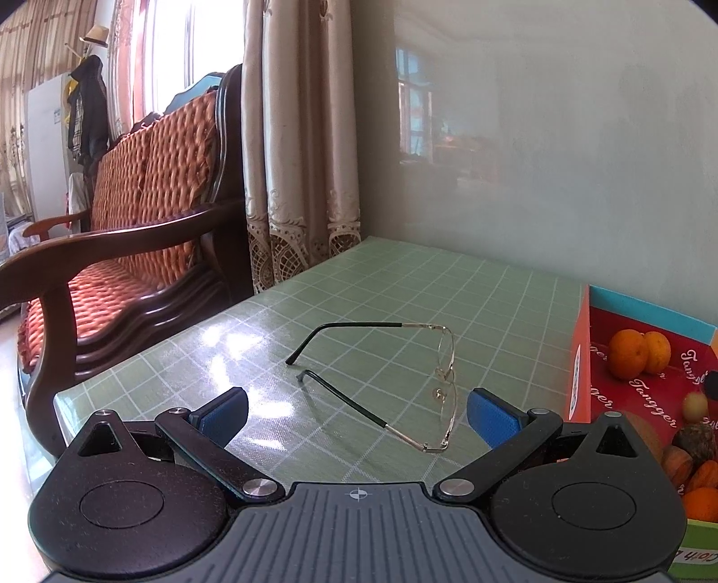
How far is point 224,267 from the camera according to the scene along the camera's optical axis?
0.665 meters

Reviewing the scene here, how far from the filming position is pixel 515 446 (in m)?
0.075

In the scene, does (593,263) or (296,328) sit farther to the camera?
(593,263)

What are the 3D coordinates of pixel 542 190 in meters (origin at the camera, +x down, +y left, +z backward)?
(-0.184, -0.283, -0.437)

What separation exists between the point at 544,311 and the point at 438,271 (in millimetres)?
155

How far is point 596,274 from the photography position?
1.402ft

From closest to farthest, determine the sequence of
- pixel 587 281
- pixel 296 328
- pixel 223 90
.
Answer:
pixel 296 328
pixel 587 281
pixel 223 90

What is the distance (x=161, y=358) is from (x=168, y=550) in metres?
0.277

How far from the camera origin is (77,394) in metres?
0.216

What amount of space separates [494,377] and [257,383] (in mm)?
186

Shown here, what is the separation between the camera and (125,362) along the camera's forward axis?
0.858ft

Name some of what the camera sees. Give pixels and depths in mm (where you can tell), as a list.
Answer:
- glasses (448, 372)
- table (404, 286): 401 mm
- chair (135, 232): 469 mm
- curtain (296, 134): 512 mm

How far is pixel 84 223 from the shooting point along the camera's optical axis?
153.0cm

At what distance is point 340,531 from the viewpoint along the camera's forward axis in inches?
1.93

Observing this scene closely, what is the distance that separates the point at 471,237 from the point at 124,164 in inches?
50.77

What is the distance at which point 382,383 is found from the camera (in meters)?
0.249

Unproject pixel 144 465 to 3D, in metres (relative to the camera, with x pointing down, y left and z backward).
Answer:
(0.036, 0.049, -0.060)

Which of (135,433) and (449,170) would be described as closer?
(135,433)
